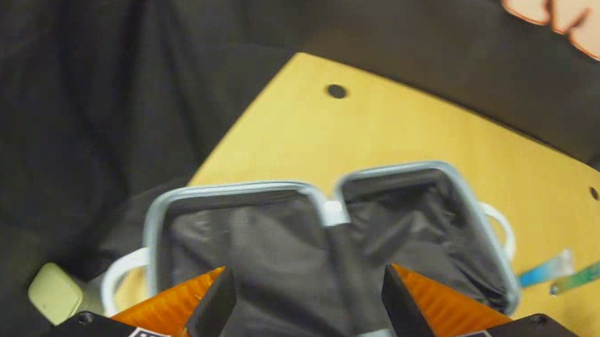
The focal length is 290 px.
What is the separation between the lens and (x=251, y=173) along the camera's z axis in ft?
1.45

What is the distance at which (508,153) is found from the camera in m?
0.56

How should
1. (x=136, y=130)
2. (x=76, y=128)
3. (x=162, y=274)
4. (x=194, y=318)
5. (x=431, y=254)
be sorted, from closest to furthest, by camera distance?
(x=194, y=318) < (x=162, y=274) < (x=431, y=254) < (x=76, y=128) < (x=136, y=130)

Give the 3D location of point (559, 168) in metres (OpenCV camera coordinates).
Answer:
(0.717, 0.013, 0.555)

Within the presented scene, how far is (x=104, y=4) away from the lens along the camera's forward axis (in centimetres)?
41.5

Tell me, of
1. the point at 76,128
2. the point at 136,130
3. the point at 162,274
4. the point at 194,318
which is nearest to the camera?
the point at 194,318

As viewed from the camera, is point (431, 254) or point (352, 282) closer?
point (352, 282)

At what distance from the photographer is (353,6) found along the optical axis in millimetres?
522

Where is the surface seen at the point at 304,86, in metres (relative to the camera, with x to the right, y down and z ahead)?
(0.009, -0.211, 0.624)

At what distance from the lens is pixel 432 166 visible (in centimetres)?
41.0

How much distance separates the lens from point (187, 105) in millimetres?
890

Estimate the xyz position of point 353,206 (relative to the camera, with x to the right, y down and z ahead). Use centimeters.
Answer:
(7.9, 6.5, 41.6)

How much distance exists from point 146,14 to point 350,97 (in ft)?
1.87

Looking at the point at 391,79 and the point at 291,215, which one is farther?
the point at 391,79

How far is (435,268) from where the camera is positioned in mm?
367

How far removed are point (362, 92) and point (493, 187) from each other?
1.249 feet

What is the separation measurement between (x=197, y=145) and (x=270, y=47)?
522mm

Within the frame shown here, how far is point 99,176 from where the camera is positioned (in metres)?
0.66

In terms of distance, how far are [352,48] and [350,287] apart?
1.918ft

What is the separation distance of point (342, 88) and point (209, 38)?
0.41 m

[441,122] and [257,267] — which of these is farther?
[441,122]

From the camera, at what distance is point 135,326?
0.226ft

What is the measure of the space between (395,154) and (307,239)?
280 mm
